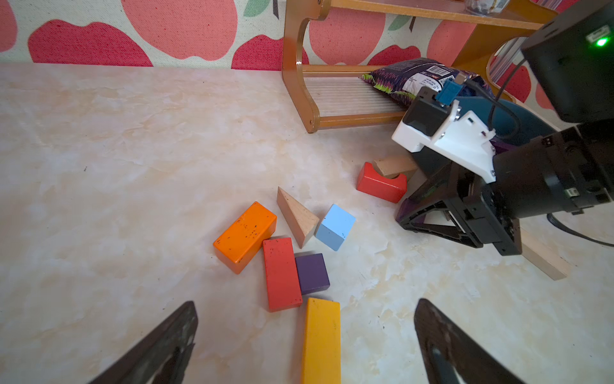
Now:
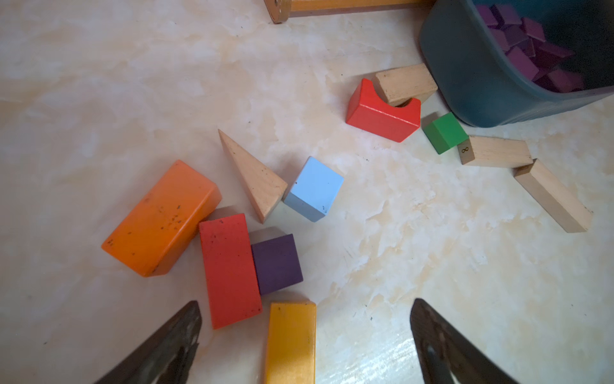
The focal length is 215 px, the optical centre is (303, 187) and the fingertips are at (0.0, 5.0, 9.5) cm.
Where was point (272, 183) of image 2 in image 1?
[310, 217]
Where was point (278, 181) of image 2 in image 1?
[313, 216]
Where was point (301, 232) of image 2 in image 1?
[327, 257]
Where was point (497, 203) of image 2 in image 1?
[482, 251]
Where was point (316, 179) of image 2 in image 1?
[338, 217]
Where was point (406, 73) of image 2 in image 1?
[394, 159]
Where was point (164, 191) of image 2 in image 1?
[248, 216]
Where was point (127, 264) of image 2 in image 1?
[224, 256]
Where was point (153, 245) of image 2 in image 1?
[241, 245]
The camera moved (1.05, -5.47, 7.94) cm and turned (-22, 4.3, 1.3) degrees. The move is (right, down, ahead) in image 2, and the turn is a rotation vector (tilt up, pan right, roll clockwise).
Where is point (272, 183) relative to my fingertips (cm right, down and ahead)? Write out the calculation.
Match in image 1: (310, 217)
Lens distortion: small
Without the rotation = (310, 217) rotated by (22, -4.3, -1.3) degrees = (293, 133)
Parallax in y = 133 - 183 = -50 px
Pixels from centre = 133 - 187 = -54 px
Depth = (focal length * move down - pixels from centre * move ahead) / parallax = (215 * (-5.47) - (-54) * 7.94) / (-50) = (-1176.05 - (-428.76)) / (-50) = -747.29 / (-50) = 14.9 cm
Right of the camera = (x - centre x) * depth / focal length = (272 - 303) * 14.9 / 215 = -2.1 cm
Down from the camera = (y - centre y) * depth / focal length = (183 - 187) * 14.9 / 215 = -0.3 cm
From the fingertips = (right, down, depth) - fingertips = (-2.1, -0.3, 14.9) - (0.0, 5.0, 9.5) = (-2.1, -5.3, 5.4) cm
Between the fingers? no
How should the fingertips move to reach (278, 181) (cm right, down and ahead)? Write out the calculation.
Match in image 1: (313, 216)
Lens distortion: small
Without the rotation = (313, 216) rotated by (22, -4.3, -1.3) degrees = (296, 132)
Parallax in y = 132 - 181 = -49 px
Pixels from centre = 132 - 187 = -55 px
Depth = (focal length * move down - pixels from centre * move ahead) / parallax = (215 * (-5.47) - (-55) * 7.94) / (-49) = (-1176.05 - (-436.7)) / (-49) = -739.35 / (-49) = 15.1 cm
Right of the camera = (x - centre x) * depth / focal length = (278 - 303) * 15.1 / 215 = -1.8 cm
Down from the camera = (y - centre y) * depth / focal length = (181 - 187) * 15.1 / 215 = -0.4 cm
From the fingertips = (right, down, depth) - fingertips = (-1.8, -0.4, 15.1) - (0.0, 5.0, 9.5) = (-1.8, -5.4, 5.6) cm
Between the fingers? no
